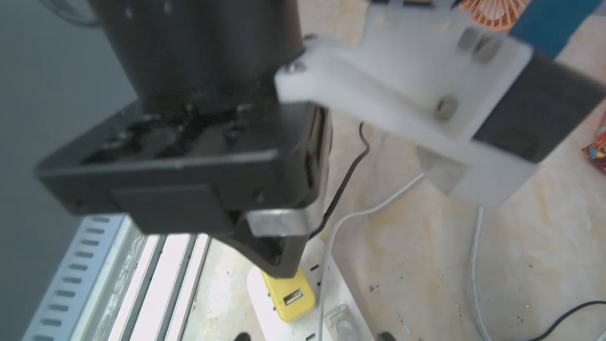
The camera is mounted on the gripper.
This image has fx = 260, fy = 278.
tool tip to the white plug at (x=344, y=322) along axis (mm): 88
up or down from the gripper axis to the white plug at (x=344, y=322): down
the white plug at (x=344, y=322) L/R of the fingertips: right
